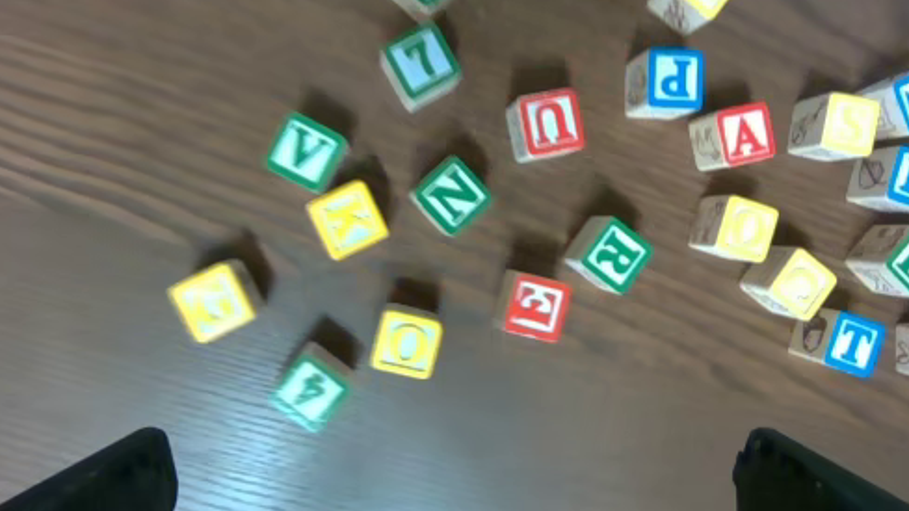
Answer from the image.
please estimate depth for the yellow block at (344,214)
Roughly 29.2 centimeters
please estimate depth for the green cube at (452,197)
Roughly 29.8 centimeters
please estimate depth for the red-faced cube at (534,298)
Roughly 30.6 centimeters
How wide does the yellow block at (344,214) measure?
Roughly 3.0 centimeters
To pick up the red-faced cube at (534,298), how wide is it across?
Roughly 3.4 centimeters
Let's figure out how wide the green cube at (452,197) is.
Roughly 3.1 centimeters
